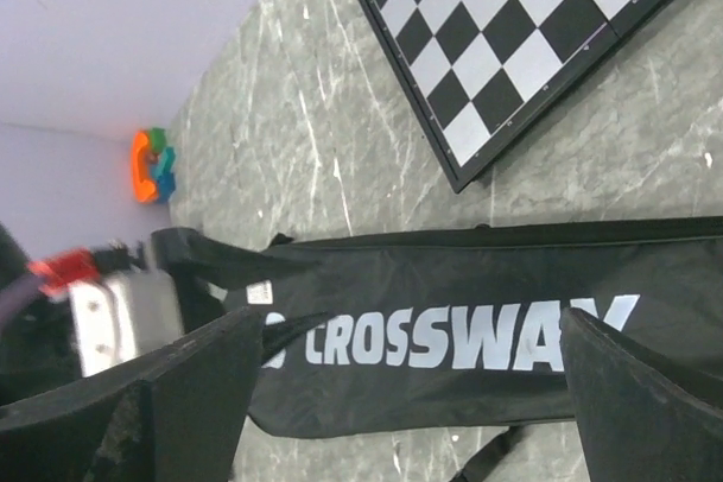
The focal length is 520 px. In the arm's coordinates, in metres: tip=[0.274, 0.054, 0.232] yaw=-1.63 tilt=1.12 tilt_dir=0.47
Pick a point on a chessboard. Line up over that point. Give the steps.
Chessboard: pixel (496, 35)
Spot straight below the gripper: (673, 288)
Gap right in the image ~ -0.122 m
Gap up in the image ~ 0.180 m
Image right, in the arm's axes = (cos(yaw), sin(yaw)) = (cos(-1.63), sin(-1.63)) = (-0.059, -0.998)
Image up, in the arm's axes = (-sin(yaw), cos(yaw)) = (0.998, -0.059)
Move = gap right * image right + gap up * image up = -0.122 * (-0.059, -0.998) + 0.180 * (0.998, -0.059) = (0.187, 0.111) m
Target = tip + move = (0.274, 0.054) + (0.187, 0.111) = (0.461, 0.165) m
Distance to move = sqrt(0.187**2 + 0.111**2) = 0.217 m
Lined up before moving (within 0.02 m)? 0.217 >= 0.02, so no
